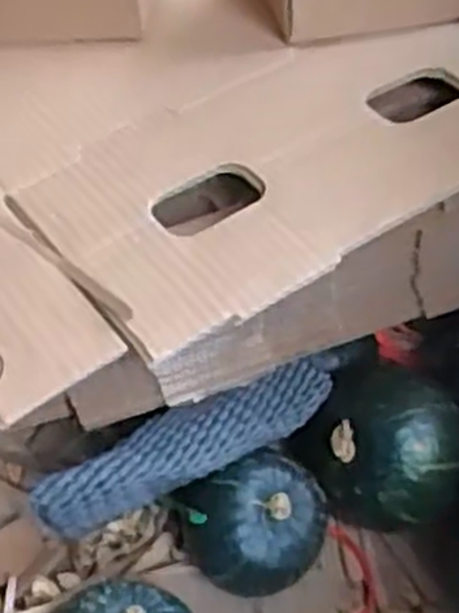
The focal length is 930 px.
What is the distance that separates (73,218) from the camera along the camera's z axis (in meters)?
0.472

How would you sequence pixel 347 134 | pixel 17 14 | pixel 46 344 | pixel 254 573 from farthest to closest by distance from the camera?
1. pixel 17 14
2. pixel 347 134
3. pixel 254 573
4. pixel 46 344

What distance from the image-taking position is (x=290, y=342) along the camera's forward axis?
485mm

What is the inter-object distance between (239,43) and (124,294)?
0.723 ft

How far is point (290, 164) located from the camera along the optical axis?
487 mm

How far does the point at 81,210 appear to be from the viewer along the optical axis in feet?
1.560

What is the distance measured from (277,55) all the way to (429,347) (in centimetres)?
20.0

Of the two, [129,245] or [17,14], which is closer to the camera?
[129,245]

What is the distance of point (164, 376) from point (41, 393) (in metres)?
0.086

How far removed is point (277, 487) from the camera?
47.0 centimetres

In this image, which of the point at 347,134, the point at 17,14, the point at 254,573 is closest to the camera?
the point at 254,573

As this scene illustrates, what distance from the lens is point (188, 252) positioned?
17.78 inches

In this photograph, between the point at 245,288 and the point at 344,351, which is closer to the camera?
the point at 245,288

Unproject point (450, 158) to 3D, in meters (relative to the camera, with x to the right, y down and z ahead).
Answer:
(0.113, -0.076, 0.481)

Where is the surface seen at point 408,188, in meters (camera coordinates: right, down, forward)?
(0.088, -0.058, 0.463)

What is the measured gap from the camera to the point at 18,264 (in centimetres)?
45.7

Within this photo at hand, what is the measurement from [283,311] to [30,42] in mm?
249

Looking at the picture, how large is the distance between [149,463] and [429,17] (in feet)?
1.084

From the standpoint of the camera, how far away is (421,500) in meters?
0.468

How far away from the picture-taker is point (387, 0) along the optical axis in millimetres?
562

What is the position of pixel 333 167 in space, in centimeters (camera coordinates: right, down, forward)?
(5.3, -7.2, 48.4)

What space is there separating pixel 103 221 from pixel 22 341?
8.1 cm

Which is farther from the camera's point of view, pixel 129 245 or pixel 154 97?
pixel 154 97
